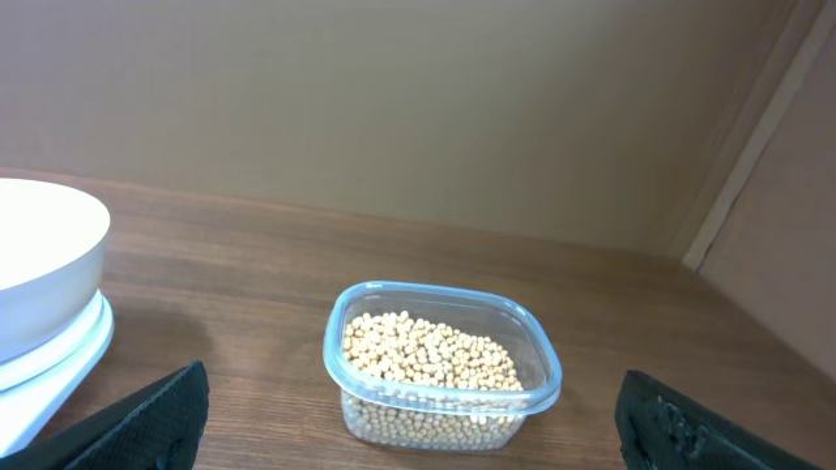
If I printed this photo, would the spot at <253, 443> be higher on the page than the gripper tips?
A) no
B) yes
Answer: A) no
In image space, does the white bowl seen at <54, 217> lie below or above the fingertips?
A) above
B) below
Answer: A) above
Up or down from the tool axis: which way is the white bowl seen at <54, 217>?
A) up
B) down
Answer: B) down
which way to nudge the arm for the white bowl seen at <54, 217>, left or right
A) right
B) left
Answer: B) left
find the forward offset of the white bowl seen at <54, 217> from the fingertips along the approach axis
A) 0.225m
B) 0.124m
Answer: A) 0.225m
